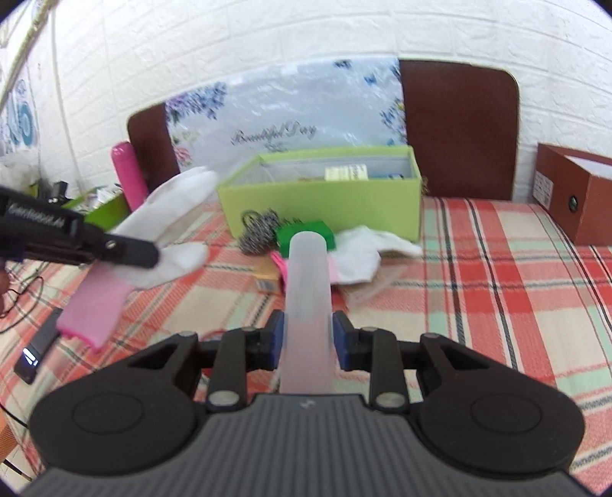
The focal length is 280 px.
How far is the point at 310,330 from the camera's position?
12.7 centimetres

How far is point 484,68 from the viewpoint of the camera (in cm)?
32.9

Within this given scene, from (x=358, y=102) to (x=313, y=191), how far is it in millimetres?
204

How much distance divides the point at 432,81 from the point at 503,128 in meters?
0.148

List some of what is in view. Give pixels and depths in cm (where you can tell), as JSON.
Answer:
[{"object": "steel scourer", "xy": [260, 229], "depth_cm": 36.3}, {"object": "translucent whitish tube", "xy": [308, 283], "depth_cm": 14.9}, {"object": "brown headboard", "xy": [459, 126], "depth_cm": 39.5}, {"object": "plaid bedcover", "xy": [497, 267], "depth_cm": 29.0}, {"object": "brown box", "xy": [573, 198]}, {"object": "open green box", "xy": [321, 206], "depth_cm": 36.1}]

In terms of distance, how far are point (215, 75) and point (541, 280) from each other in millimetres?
646

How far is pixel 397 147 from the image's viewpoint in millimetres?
436

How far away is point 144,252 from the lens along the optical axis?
0.146 m

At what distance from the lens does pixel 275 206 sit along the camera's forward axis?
379 mm

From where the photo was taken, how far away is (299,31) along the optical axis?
39.9cm

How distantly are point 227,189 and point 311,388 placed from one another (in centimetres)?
33.1

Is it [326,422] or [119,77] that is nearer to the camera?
[326,422]

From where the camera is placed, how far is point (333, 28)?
382 mm

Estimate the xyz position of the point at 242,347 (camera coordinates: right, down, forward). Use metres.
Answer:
(-0.020, 0.031, 0.082)

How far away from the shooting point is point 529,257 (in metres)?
0.287

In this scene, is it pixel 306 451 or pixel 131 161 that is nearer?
pixel 306 451

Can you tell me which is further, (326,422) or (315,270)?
(315,270)

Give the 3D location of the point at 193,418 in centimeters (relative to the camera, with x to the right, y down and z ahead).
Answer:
(-2.3, 3.5, 4.7)
